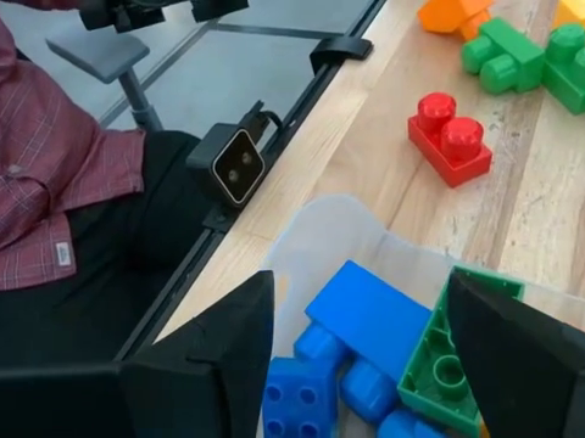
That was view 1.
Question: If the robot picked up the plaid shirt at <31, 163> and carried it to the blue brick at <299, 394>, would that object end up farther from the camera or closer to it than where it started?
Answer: closer

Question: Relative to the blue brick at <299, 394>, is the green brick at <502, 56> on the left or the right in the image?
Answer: right

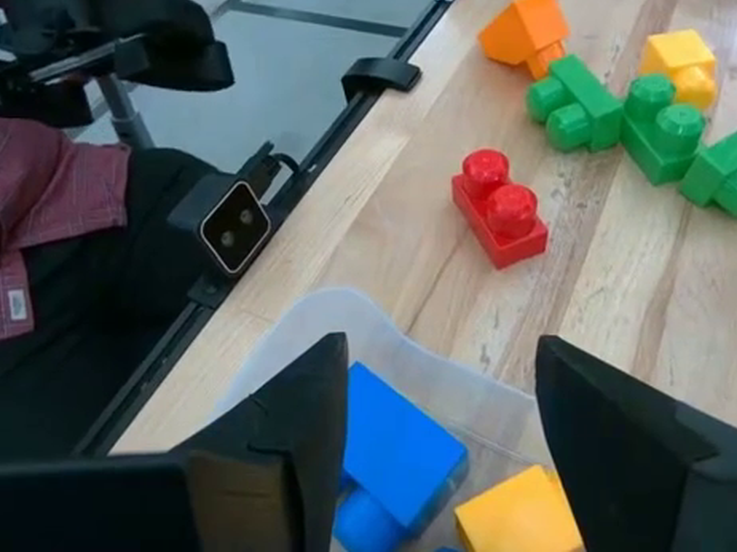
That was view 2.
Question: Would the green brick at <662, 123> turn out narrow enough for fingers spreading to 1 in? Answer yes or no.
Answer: no

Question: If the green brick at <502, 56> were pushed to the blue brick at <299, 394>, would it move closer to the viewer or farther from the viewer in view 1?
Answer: closer

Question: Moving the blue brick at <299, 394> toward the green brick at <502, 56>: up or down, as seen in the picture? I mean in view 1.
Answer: up

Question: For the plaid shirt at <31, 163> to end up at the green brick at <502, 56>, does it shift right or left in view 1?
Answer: right

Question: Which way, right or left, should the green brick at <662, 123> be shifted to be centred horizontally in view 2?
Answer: left

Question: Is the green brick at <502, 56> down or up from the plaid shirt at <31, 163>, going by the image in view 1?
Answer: up

